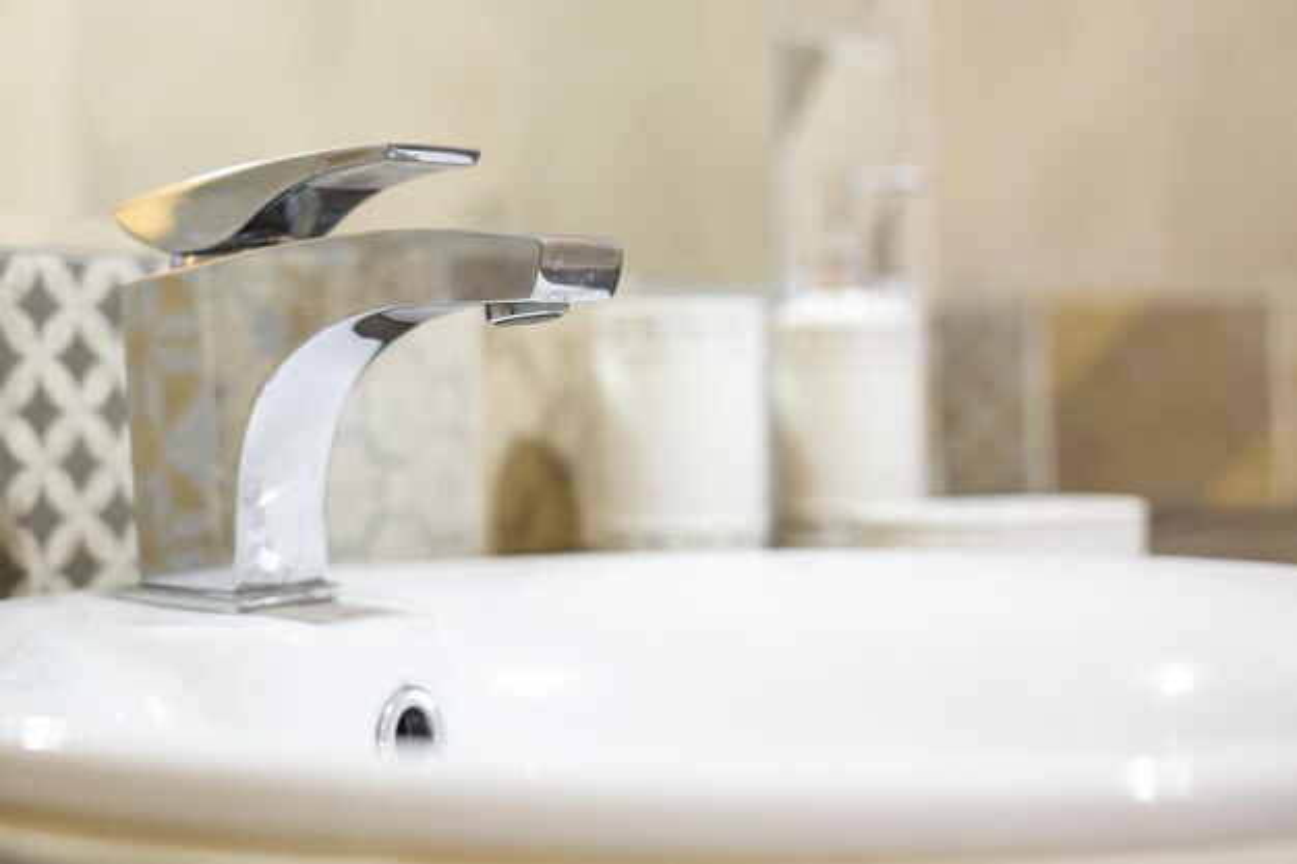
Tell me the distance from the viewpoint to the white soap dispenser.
Approximately 103.9 centimeters
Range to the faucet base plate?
Approximately 67.3 centimeters
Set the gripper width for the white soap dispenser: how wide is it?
Approximately 6.1 centimeters
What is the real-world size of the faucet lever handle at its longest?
Approximately 9.7 centimeters
